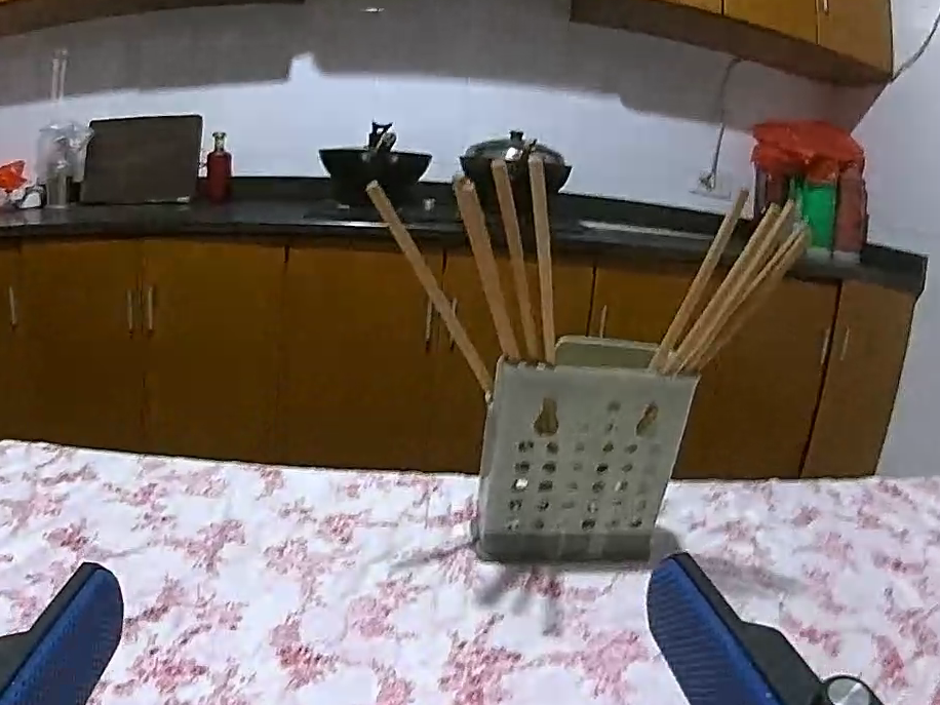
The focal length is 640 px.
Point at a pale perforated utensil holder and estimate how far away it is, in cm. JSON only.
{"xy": [584, 440], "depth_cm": 39.1}
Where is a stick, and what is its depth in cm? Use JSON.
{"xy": [465, 186], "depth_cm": 30.7}
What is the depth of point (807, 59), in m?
1.620
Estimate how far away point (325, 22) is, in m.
1.845
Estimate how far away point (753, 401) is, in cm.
161.2
